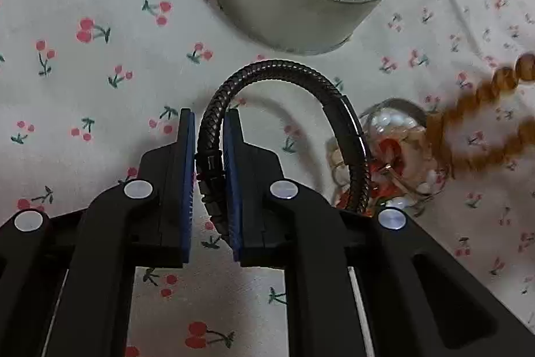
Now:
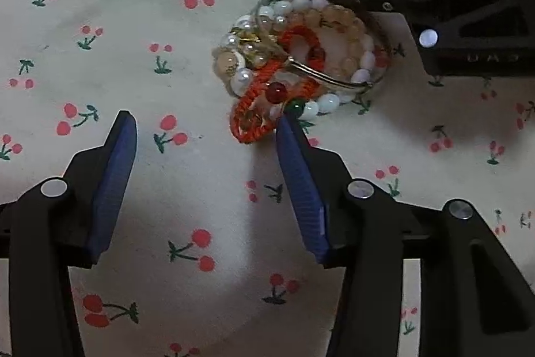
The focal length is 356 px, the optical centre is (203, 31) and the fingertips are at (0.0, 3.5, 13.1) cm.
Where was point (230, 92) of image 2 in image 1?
[334, 179]
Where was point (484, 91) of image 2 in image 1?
[502, 218]
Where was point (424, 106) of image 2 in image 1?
[459, 220]
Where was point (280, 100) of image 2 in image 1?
[373, 196]
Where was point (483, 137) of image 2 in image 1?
[492, 253]
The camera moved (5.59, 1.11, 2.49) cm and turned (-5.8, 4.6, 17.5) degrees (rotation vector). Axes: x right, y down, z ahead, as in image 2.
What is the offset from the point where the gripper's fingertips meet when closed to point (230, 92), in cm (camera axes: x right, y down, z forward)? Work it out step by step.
Match in image 1: (334, 179)
Lens distortion: too large to triangulate
Depth by eye ≈ 13.6 cm
Right of the camera = (x − centre x) × depth ÷ focal length = (230 − 203) × 13.6 ÷ 356 = 1.0 cm
Down from the camera = (y − centre y) × depth ÷ focal length = (92 − 31) × 13.6 ÷ 356 = 2.3 cm
From the fingertips = (right, down, depth) − fingertips = (1.0, 2.3, 13.6) − (0.0, 3.5, 13.1) = (1.0, -1.2, 0.5) cm
Between the fingers? maybe
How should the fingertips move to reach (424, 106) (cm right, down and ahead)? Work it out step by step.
Match in image 1: (459, 220)
Lens distortion: too large to triangulate
Depth by eye ≈ 13.0 cm
Right of the camera ≈ 9.6 cm
Down from the camera ≈ 3.3 cm
From the fingertips = (right, down, depth) − fingertips = (9.6, 3.3, 13.0) − (0.0, 3.5, 13.1) = (9.6, -0.2, -0.1) cm
Between the fingers? no
